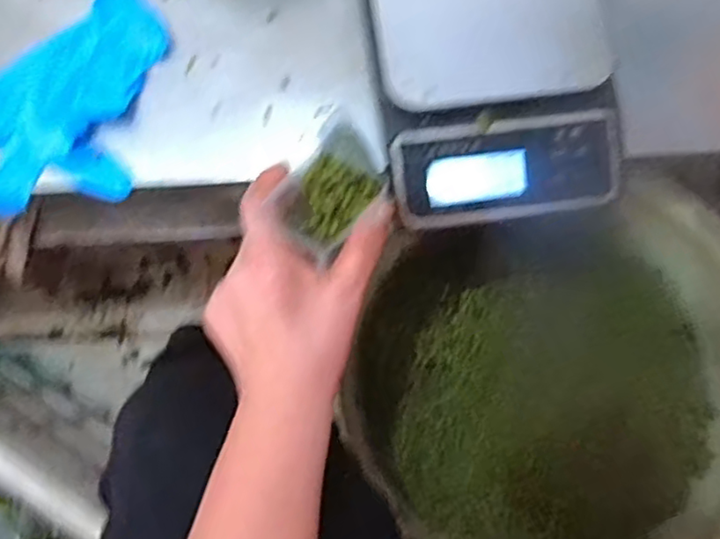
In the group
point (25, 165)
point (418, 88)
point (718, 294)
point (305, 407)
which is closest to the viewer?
point (305, 407)

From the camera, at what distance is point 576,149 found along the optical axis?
15.70 inches

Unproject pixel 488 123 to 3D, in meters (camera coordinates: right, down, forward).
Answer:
(0.081, -0.094, 0.395)

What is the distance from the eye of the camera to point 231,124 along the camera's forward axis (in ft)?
1.420

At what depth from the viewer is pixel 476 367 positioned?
54.8 cm

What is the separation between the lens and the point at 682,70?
54.3 cm

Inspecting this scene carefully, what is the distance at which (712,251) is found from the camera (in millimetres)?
533

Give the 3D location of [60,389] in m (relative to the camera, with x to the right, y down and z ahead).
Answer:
(-0.376, 0.147, 0.824)

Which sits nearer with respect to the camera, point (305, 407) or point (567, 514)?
point (305, 407)

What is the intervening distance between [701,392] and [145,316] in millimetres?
654

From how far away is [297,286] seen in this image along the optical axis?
0.337 m

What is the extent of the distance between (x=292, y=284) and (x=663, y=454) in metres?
0.406

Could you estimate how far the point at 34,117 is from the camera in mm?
420

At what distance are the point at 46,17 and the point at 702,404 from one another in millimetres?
614

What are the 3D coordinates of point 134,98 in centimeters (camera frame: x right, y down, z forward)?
(-15.3, -11.8, 43.0)

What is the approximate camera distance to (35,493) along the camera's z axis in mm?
517

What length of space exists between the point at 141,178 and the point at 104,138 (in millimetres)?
38

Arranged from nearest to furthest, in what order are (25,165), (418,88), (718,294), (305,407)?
(305,407) → (418,88) → (25,165) → (718,294)

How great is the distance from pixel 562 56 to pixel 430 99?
0.086m

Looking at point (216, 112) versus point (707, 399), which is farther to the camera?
point (707, 399)

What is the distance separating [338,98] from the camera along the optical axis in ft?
1.419

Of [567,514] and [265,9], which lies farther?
[567,514]

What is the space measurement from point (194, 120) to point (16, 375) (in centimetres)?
49.5
